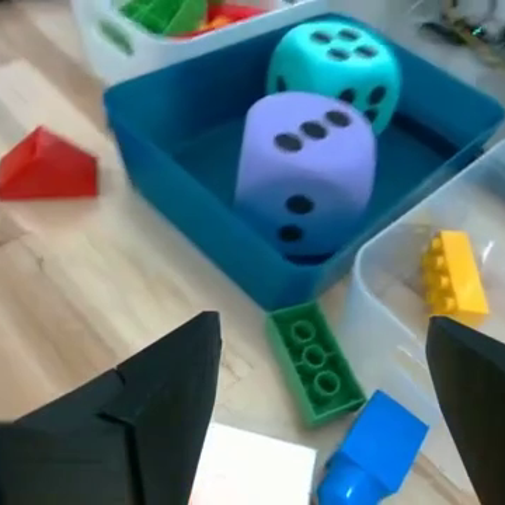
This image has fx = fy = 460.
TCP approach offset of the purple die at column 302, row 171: 16.0 cm
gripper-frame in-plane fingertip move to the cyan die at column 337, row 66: right 2.9 cm; up 6.7 cm
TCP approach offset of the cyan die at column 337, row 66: 25.7 cm
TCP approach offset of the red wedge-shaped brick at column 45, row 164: 19.8 cm
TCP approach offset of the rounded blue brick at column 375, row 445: 7.4 cm
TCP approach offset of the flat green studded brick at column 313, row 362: 12.3 cm
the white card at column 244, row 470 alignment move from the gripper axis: left 2.8 cm; down 11.4 cm
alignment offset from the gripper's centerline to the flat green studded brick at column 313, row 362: right 0.7 cm; down 9.1 cm
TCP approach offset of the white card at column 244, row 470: 6.8 cm
